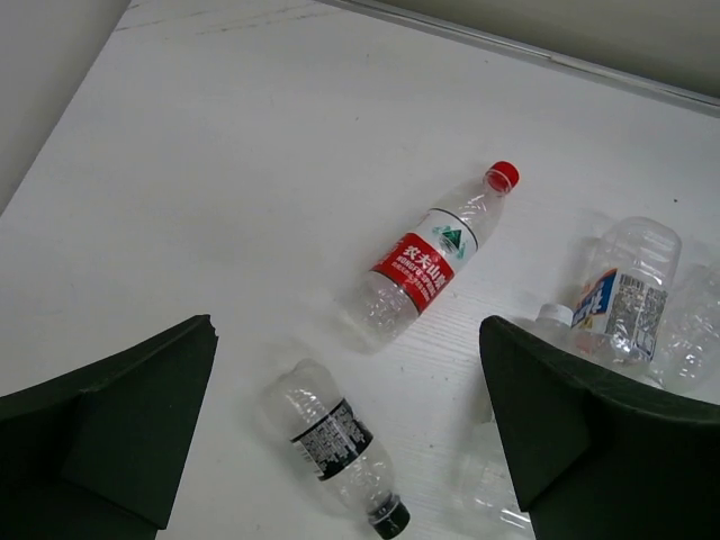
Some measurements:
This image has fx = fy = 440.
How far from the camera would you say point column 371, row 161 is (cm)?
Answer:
Roughly 48.9 cm.
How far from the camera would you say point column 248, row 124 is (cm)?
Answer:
Roughly 48.9 cm.
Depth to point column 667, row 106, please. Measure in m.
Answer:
Roughly 0.562 m.
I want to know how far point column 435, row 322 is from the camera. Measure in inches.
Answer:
Roughly 17.2 in.
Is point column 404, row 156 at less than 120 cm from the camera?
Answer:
Yes.
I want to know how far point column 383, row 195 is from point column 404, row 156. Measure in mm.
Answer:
Roughly 56 mm.
